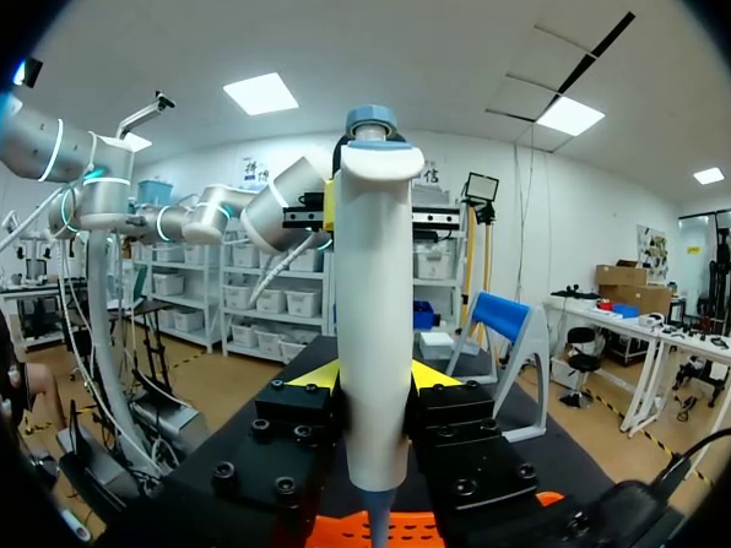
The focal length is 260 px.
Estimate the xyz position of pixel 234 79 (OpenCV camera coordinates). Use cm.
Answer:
(-120.1, -172.5, 160.3)

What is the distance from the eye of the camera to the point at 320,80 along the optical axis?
1780 mm

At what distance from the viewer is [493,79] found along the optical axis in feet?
4.85

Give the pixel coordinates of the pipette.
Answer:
(375, 323)

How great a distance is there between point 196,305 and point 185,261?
1.679ft

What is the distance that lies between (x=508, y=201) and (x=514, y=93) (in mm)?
1270

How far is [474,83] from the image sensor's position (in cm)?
160.9

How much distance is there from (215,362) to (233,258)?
3.769 ft

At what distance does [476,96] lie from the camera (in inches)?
70.24

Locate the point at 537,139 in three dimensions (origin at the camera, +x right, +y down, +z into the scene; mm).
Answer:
(2025, -1592, 2252)

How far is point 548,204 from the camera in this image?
8.169ft

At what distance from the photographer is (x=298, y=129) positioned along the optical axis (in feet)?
8.90

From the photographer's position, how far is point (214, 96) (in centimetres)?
179.6

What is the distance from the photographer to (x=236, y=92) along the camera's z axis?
1769mm

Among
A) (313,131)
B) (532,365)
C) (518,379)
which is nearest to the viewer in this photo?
(518,379)

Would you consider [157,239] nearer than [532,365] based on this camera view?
Yes

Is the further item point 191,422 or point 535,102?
point 535,102

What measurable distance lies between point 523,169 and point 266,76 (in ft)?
9.59
